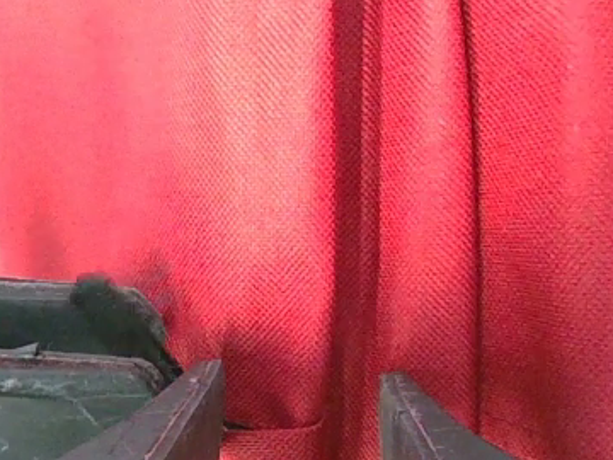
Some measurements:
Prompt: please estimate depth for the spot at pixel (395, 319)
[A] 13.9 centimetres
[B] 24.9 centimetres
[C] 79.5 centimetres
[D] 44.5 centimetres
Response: [A] 13.9 centimetres

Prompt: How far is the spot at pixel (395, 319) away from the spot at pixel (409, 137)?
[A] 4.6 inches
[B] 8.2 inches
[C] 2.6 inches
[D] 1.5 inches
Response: [D] 1.5 inches

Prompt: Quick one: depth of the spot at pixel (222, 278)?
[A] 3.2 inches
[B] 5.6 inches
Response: [B] 5.6 inches

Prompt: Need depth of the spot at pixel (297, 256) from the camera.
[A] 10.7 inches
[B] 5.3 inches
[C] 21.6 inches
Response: [B] 5.3 inches

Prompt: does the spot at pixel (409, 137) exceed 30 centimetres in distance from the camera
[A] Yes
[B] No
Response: [B] No

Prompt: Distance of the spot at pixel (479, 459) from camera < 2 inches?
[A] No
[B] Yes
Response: [A] No

